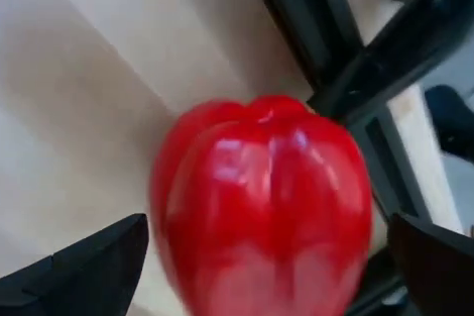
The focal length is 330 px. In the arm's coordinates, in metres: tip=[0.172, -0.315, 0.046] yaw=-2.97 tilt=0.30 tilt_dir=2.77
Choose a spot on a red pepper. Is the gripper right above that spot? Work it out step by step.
Red pepper: at (262, 218)
Going straight down, the gripper lands at: (277, 233)
Error right in the image ≈ -0.009 m
Error up in the image ≈ 0.017 m
Image right, in the arm's axes = (cos(yaw), sin(yaw)) = (cos(-2.97), sin(-2.97)) = (-0.985, -0.171)
Image up, in the arm's axes = (-sin(yaw), cos(yaw)) = (0.171, -0.985)
Move = error right × image right + error up × image up = -0.009 × (-0.985, -0.171) + 0.017 × (0.171, -0.985) = (0.012, -0.015) m
New position = tip + move = (0.172, -0.315) + (0.012, -0.015) = (0.184, -0.330) m
Distance to move = √(0.012² + (-0.015)²) = 0.019 m
Lined up (within 0.02 m)? 0.019 < 0.02, so yes
